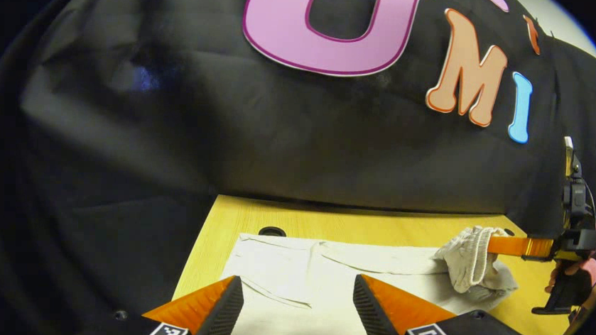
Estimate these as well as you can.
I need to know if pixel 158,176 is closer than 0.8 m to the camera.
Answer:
Yes
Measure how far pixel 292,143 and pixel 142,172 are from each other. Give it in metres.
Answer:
0.313 m
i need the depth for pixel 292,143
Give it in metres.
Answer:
0.420 m
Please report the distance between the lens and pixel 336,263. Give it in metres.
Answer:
0.350 m
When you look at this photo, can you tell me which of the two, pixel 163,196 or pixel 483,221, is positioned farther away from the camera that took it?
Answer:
Pixel 483,221
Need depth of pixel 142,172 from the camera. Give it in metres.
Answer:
0.385 m
